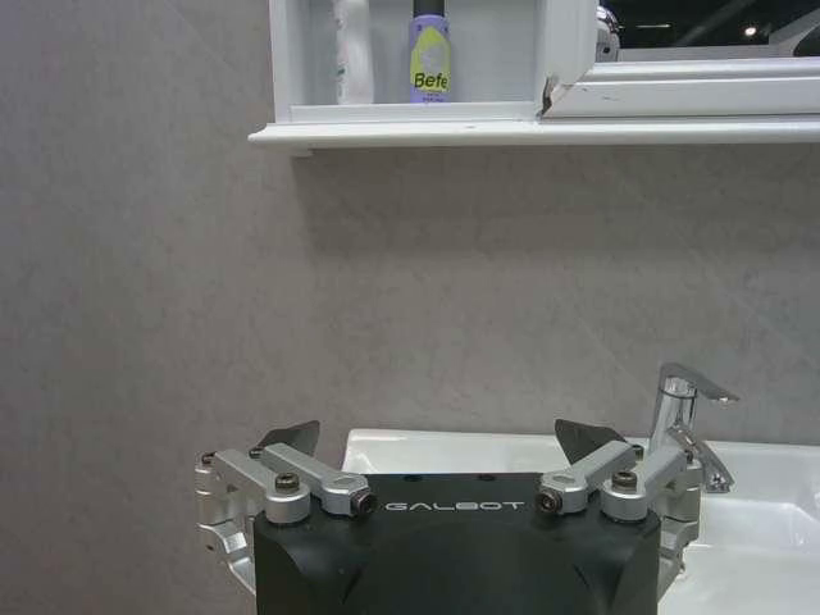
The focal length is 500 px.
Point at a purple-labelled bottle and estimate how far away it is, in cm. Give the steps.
Pixel: (431, 77)
Edge pixels: (410, 51), (450, 51)
Size in pixels = 450 − 410 = 40 px
True size ≈ 4.2 cm
Distance = focal length × true size / size in pixels = 500 × 4.2 / 40 = 52.5 cm
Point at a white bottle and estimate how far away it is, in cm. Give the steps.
Pixel: (354, 50)
Edge pixels: (338, 52), (371, 51)
Size in pixels = √((371 − 338)² + (52 − 51)²) = 33 px
True size ≈ 3.5 cm
Distance = focal length × true size / size in pixels = 500 × 3.5 / 33 = 53.0 cm
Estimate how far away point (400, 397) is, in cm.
68.7
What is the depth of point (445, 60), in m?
0.528
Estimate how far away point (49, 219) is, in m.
0.687
